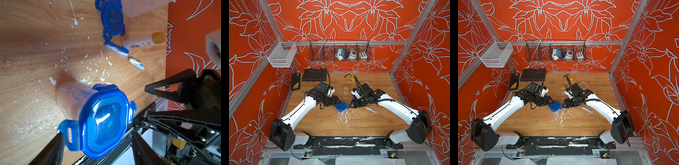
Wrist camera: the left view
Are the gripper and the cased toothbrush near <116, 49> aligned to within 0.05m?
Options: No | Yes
No

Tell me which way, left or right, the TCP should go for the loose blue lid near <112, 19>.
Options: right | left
right

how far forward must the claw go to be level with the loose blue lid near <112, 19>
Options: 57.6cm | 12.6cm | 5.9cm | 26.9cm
26.9cm

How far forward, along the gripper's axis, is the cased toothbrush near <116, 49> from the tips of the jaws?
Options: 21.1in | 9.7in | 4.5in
9.7in

